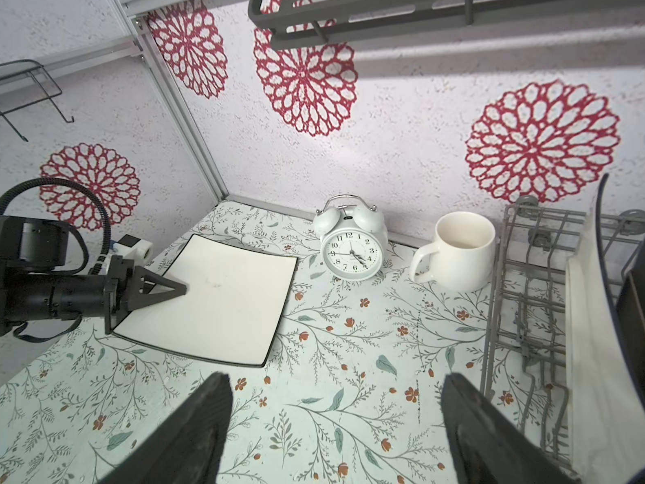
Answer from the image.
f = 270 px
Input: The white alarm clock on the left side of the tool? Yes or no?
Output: No
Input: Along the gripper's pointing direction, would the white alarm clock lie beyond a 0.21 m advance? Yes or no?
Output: Yes
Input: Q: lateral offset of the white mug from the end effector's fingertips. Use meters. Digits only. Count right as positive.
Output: 0.167
